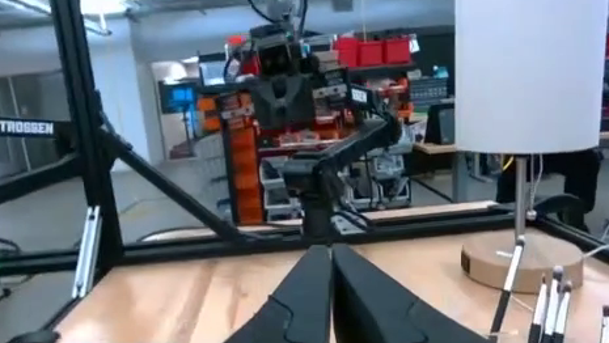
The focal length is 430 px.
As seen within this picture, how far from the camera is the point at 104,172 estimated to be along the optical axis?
66.4 cm

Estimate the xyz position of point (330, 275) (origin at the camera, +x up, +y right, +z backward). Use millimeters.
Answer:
(-21, 5, -85)

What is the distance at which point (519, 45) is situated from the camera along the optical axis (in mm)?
469

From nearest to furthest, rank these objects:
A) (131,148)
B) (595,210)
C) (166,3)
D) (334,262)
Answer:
(334,262) → (131,148) → (595,210) → (166,3)

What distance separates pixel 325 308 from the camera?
0.070 metres

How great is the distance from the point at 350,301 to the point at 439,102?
2413mm

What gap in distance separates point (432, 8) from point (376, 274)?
5025mm

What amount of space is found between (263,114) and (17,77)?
497.9cm

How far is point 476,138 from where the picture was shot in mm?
517

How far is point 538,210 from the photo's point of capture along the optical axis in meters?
0.726

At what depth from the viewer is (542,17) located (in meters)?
0.456

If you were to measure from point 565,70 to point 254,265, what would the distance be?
480mm

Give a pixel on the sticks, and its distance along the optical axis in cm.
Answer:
(552, 306), 29.8 cm

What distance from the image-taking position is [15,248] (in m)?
0.734

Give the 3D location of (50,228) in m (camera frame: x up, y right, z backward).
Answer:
(-0.470, -2.097, -3.385)

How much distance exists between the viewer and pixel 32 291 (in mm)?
2589

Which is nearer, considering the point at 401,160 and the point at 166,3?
the point at 401,160

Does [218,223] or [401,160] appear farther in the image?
[401,160]
